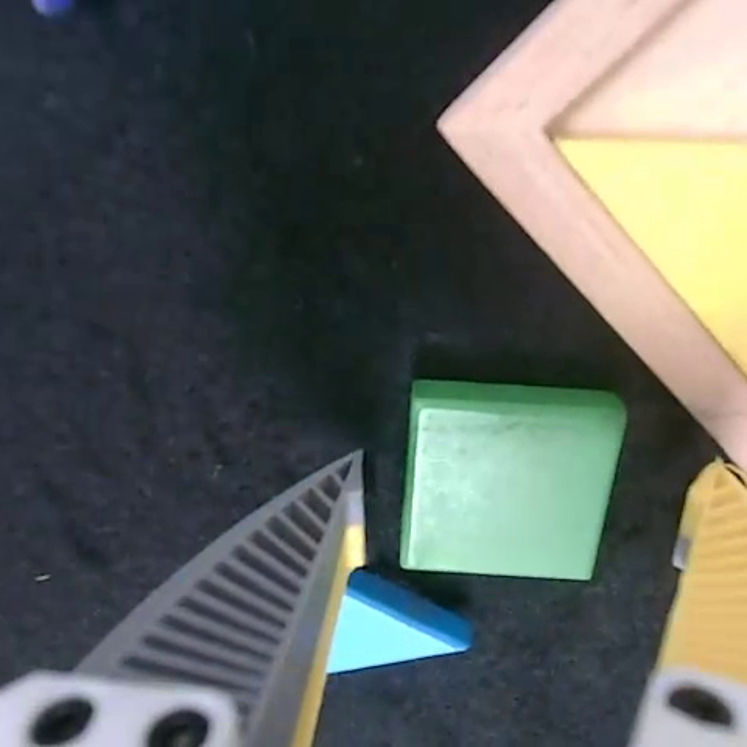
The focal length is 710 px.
How wide does the hand have to open to take the green square?
I'd put it at 1.4 in.
Which is further off, the small light blue triangle or the tray?
The small light blue triangle, it's more distant.
Taking depth into account, what's the distance between the tray at x=626, y=296 and the green square at x=511, y=480?
1.4 in
